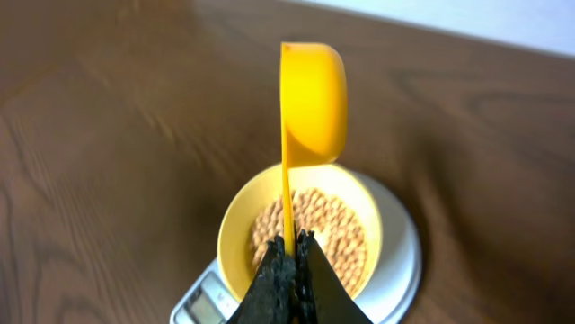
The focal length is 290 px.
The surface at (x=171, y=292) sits 29.7 centimetres from the camera.
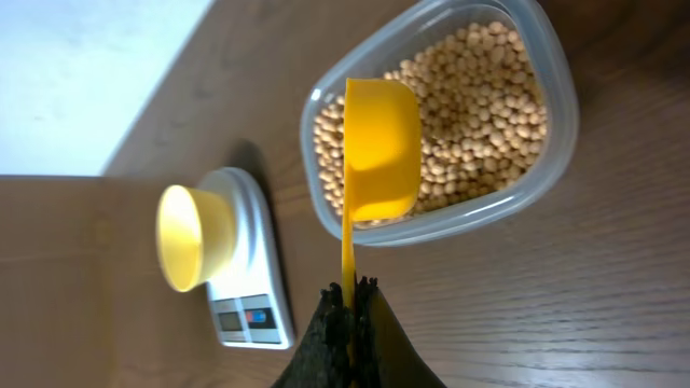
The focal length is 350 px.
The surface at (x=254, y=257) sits 39.0 centimetres from the camera.
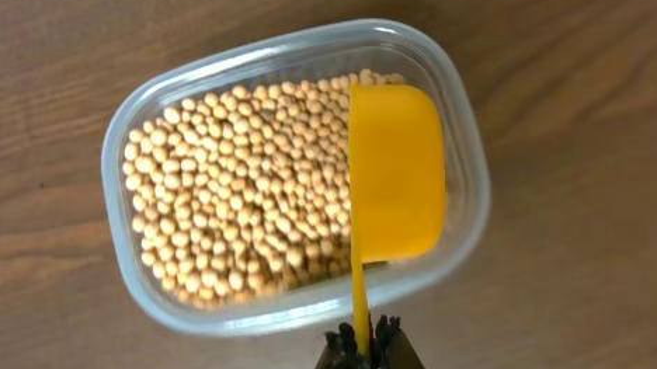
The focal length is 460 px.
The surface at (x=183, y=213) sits 20.1 centimetres from the camera.
